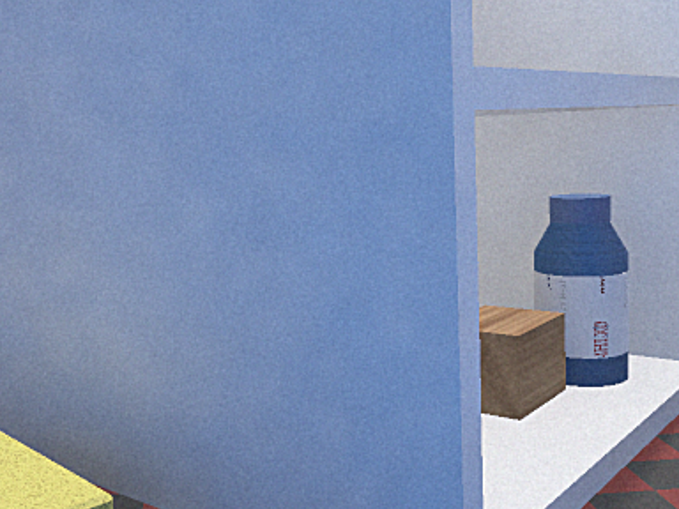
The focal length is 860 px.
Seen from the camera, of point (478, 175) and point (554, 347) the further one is point (478, 175).
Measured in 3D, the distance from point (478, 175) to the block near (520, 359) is 7 inches.
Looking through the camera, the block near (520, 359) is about 16 inches away.
